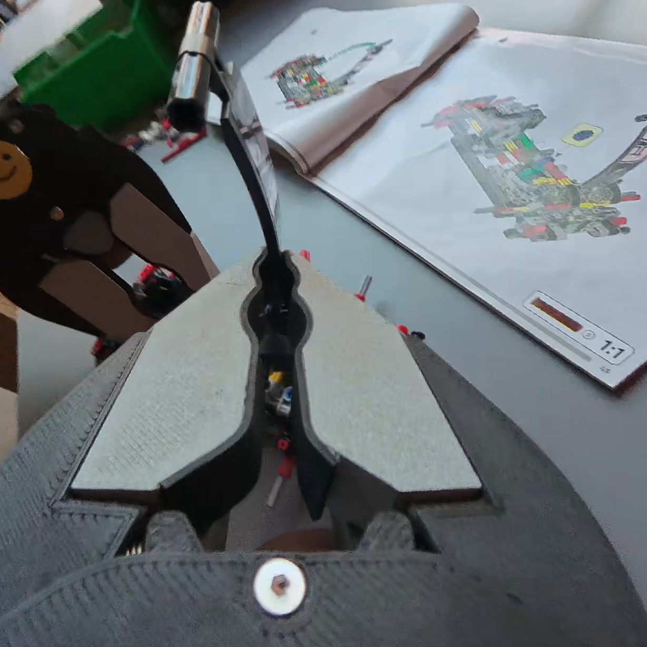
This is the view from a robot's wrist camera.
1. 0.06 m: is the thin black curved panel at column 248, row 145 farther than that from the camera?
yes
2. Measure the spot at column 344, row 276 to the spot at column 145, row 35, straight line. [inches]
18.9 in
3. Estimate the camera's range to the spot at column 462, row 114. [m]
0.302 m
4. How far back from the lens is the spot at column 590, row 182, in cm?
24.2 cm
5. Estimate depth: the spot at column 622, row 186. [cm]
23.4 cm
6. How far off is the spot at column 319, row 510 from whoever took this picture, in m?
0.197 m
